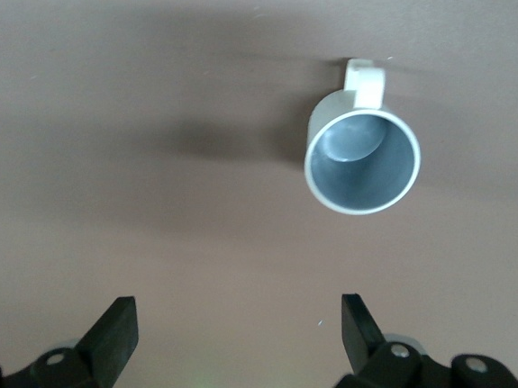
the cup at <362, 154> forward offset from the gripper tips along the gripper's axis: 18.9 centimeters
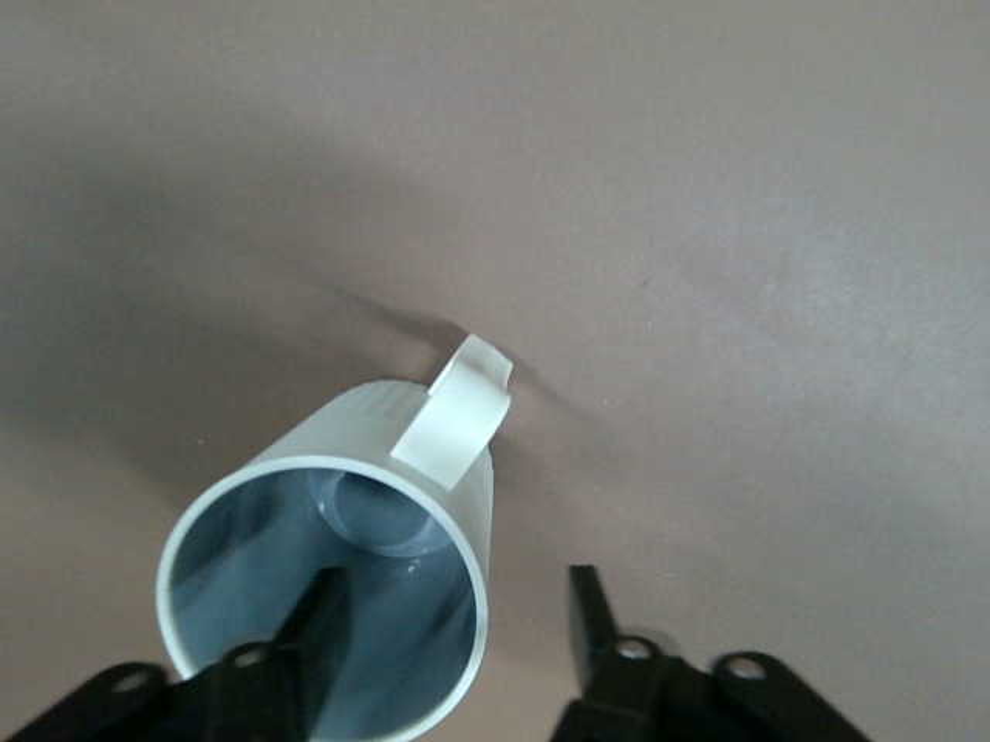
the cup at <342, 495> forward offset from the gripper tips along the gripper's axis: 5.9 centimeters
